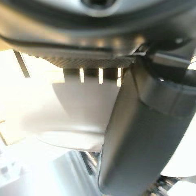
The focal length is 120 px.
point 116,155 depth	0.06 metres.
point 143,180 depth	0.07 metres.
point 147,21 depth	0.04 metres.
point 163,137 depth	0.05 metres.
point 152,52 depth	0.05 metres.
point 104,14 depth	0.04 metres.
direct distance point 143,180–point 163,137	0.03 metres.
